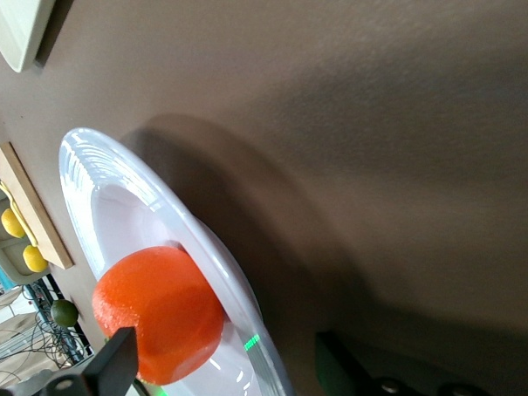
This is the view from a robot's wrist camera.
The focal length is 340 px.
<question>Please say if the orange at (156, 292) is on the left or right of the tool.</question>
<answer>That's left.</answer>
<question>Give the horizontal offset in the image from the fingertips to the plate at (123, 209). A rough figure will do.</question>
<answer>Around 7 cm to the left.</answer>
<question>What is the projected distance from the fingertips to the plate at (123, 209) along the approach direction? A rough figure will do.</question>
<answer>About 6 cm.</answer>
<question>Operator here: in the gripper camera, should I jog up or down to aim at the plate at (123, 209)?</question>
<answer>The gripper should go up.</answer>
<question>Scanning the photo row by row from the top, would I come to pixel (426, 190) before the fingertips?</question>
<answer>Yes.</answer>
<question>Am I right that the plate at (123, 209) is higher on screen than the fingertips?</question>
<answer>Yes.</answer>
